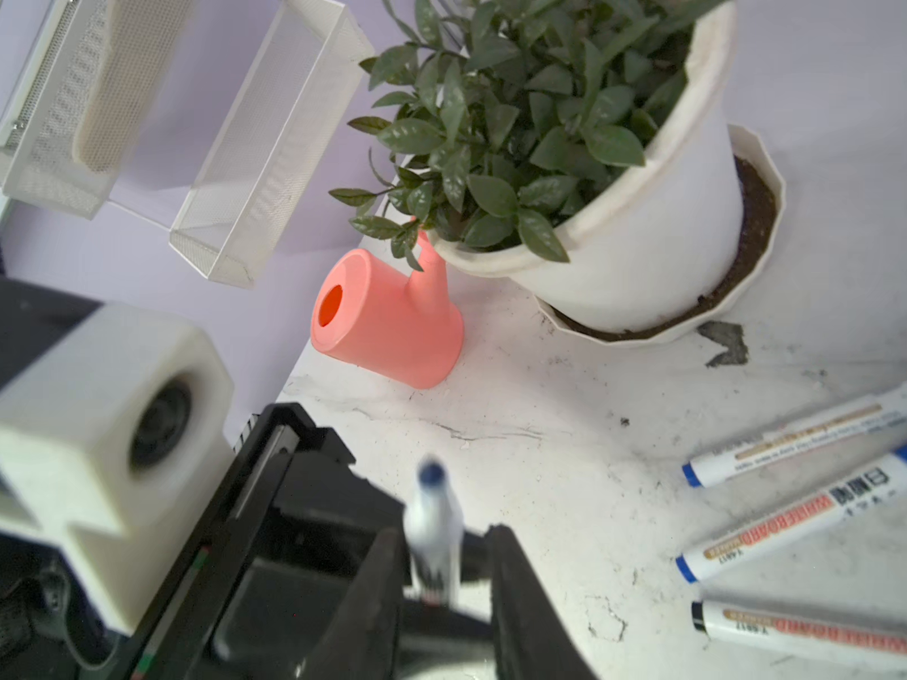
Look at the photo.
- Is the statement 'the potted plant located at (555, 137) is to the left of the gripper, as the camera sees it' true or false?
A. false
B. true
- A.
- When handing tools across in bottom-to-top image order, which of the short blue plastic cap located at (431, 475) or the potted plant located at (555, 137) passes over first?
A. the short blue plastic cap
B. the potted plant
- A.
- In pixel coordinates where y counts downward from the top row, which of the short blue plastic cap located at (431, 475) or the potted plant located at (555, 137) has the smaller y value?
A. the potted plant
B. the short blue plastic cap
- A.
